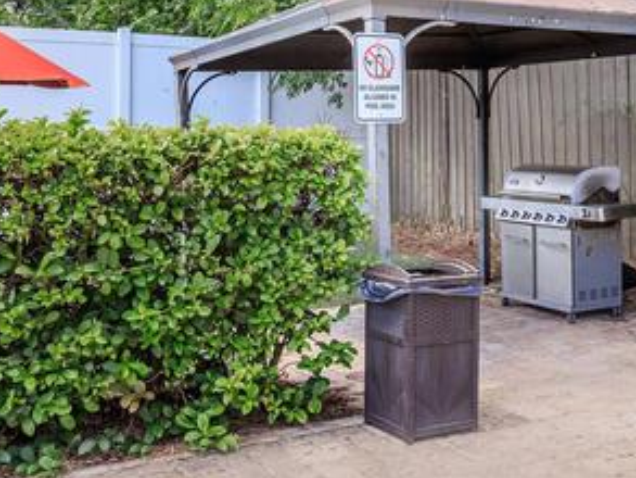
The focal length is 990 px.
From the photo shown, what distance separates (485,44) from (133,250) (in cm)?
474

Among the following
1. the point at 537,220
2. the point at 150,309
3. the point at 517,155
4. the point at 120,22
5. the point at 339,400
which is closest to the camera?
the point at 150,309

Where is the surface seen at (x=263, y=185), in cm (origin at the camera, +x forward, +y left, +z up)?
(451, 24, 24)

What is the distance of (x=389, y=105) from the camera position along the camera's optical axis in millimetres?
4661

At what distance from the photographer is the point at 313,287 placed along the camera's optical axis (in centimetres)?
461

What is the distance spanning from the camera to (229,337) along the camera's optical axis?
180 inches

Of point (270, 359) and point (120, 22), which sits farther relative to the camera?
point (120, 22)

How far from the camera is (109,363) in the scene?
436 cm

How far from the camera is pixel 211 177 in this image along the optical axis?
4.41 metres

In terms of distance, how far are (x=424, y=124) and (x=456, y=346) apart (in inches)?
309

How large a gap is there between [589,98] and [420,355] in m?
5.29

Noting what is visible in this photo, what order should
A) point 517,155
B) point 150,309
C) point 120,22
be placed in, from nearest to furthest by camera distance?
point 150,309
point 517,155
point 120,22

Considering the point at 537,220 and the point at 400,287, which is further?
the point at 537,220

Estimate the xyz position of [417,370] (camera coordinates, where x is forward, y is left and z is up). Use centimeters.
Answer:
(449, -46, -60)

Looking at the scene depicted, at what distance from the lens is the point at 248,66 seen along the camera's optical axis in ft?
27.9

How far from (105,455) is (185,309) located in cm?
72

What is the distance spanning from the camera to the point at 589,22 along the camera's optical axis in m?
5.32

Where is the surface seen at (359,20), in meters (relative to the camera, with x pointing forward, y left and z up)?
(4.89, -0.21, 1.08)

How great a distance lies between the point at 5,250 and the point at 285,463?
56.5 inches

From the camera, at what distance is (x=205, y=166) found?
442cm

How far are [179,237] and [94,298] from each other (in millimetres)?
427

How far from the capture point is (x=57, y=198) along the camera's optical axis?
4205mm

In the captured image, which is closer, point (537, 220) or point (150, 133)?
point (150, 133)
